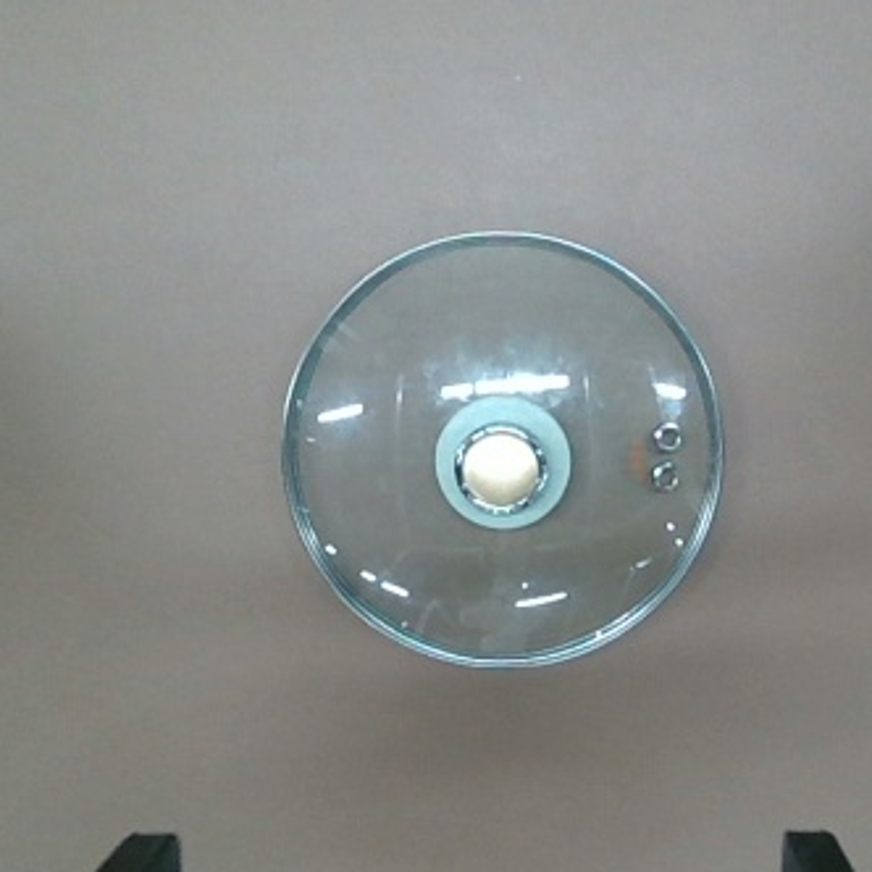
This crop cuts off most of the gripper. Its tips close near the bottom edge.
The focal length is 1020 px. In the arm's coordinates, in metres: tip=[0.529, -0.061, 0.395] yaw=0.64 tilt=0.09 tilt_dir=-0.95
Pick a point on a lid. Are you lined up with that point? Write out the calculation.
Lid: at (502, 426)
Where the gripper would land: (530, 470)
Error right in the picture ≈ -0.014 m
Error up in the picture ≈ 0.022 m
Picture right, in the arm's axes = (cos(yaw), sin(yaw)) = (cos(0.64), sin(0.64)) = (0.802, 0.597)
Picture up, in the arm's axes = (-sin(yaw), cos(yaw)) = (-0.597, 0.802)
Move = error right × picture right + error up × picture up = -0.014 × (0.802, 0.597) + 0.022 × (-0.597, 0.802) = (-0.024, 0.009) m
New position = tip + move = (0.529, -0.061) + (-0.024, 0.009) = (0.505, -0.052) m
Length of the move = √((-0.024)² + 0.009²) = 0.026 m
Lined up (within 0.02 m)? 0.026 ≥ 0.02, so no
